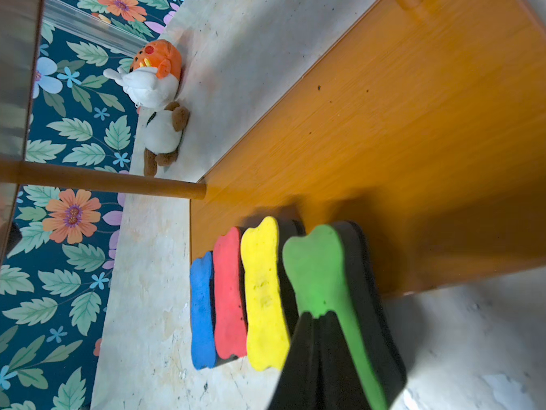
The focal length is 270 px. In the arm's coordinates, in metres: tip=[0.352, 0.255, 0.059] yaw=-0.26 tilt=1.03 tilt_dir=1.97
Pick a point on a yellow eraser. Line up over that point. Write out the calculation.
Yellow eraser: pixel (267, 327)
Where the gripper would land: (336, 320)
Offset right in the picture ~ -0.051 m
Offset up in the picture ~ -0.011 m
Picture right, in the arm's axes = (cos(yaw), sin(yaw)) = (cos(-0.26), sin(-0.26)) = (0.966, -0.257)
Picture up, in the arm's axes = (-sin(yaw), cos(yaw)) = (0.257, 0.966)
Move = offset right * picture right + offset up * picture up = -0.051 * (0.966, -0.257) + (-0.011) * (0.257, 0.966) = (-0.052, 0.002) m
Goal = tip + move = (0.352, 0.255) + (-0.052, 0.002) = (0.300, 0.257) m
Length of the move = sqrt((-0.052)**2 + 0.002**2) = 0.052 m
Already lined up (within 0.02 m)? 0.052 >= 0.02, so no
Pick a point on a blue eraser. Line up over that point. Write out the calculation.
Blue eraser: pixel (202, 327)
Where the gripper would land: (336, 320)
Offset right in the picture ~ -0.126 m
Offset up in the picture ~ -0.023 m
Picture right, in the arm's axes = (cos(yaw), sin(yaw)) = (cos(-0.26), sin(-0.26)) = (0.966, -0.257)
Picture up, in the arm's axes = (-sin(yaw), cos(yaw)) = (0.257, 0.966)
Move = offset right * picture right + offset up * picture up = -0.126 * (0.966, -0.257) + (-0.023) * (0.257, 0.966) = (-0.128, 0.010) m
Goal = tip + move = (0.352, 0.255) + (-0.128, 0.010) = (0.224, 0.265) m
Length of the move = sqrt((-0.128)**2 + 0.010**2) = 0.128 m
Already lined up (within 0.02 m)? 0.128 >= 0.02, so no
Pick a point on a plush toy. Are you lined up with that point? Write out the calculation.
Plush toy: pixel (149, 83)
Where the gripper would land: (336, 320)
Offset right in the picture ~ -0.313 m
Offset up in the picture ~ 0.231 m
Picture right, in the arm's axes = (cos(yaw), sin(yaw)) = (cos(-0.26), sin(-0.26)) = (0.966, -0.257)
Picture up, in the arm's axes = (-sin(yaw), cos(yaw)) = (0.257, 0.966)
Move = offset right * picture right + offset up * picture up = -0.313 * (0.966, -0.257) + 0.231 * (0.257, 0.966) = (-0.243, 0.304) m
Goal = tip + move = (0.352, 0.255) + (-0.243, 0.304) = (0.109, 0.559) m
Length of the move = sqrt((-0.243)**2 + 0.304**2) = 0.389 m
Lined up (within 0.02 m)? 0.389 >= 0.02, so no
